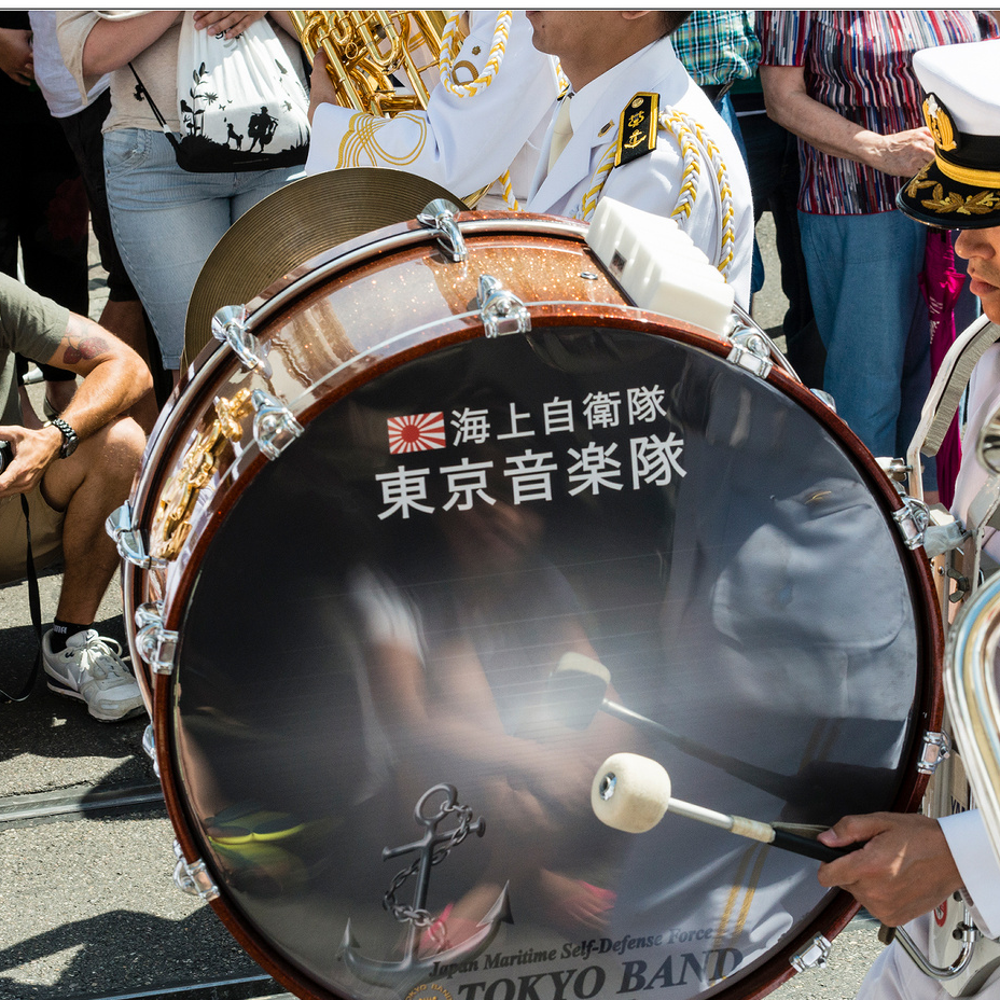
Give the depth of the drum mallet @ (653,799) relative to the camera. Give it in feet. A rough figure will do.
Its depth is about 6 feet.
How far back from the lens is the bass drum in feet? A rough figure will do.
I'd say 6 feet.
